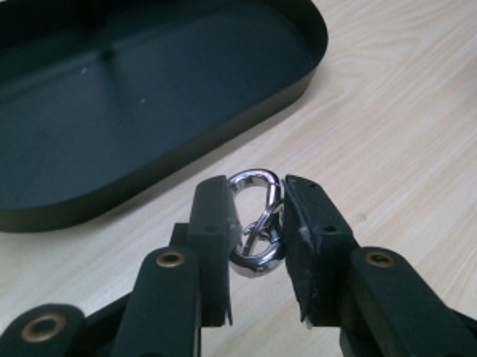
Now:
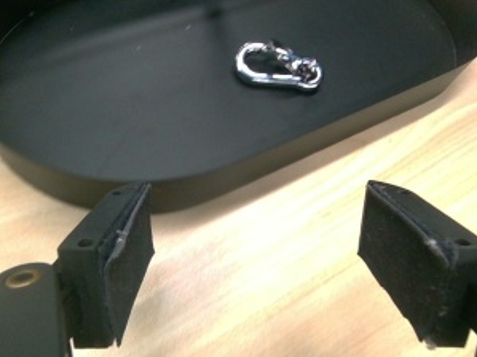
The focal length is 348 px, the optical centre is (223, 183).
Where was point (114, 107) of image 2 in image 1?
[23, 147]
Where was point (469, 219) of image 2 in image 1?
hidden
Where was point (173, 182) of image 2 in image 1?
[65, 203]
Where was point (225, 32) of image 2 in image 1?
[116, 71]
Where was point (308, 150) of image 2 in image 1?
[183, 162]
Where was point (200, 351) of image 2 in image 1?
hidden
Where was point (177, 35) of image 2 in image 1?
[75, 78]
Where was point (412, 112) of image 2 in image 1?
[273, 118]
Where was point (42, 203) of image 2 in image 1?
out of view
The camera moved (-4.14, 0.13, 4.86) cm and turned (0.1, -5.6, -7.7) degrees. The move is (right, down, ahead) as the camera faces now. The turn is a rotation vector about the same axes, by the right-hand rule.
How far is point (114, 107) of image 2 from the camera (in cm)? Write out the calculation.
Match in image 1: (23, 147)
Lens distortion: small
Corrected for the turn = (23, 147) rotated by (-0.1, 5.6, 7.7) degrees = (72, 126)
Disparity in x = 72 - 114 = -42 px
Pixels from centre = 72 - 223 = -151 px
Depth = (focal length · move right - pixels from centre · move ahead) / disparity = (348 · (-4.14) - (-151) · 4.86) / (-42) = (-1440.72 - (-733.86)) / (-42) = -706.86 / (-42) = 16.8 cm
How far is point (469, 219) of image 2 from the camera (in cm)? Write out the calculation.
Match in image 1: hidden, so can't triangulate
Estimated depth ≈ 16.7 cm
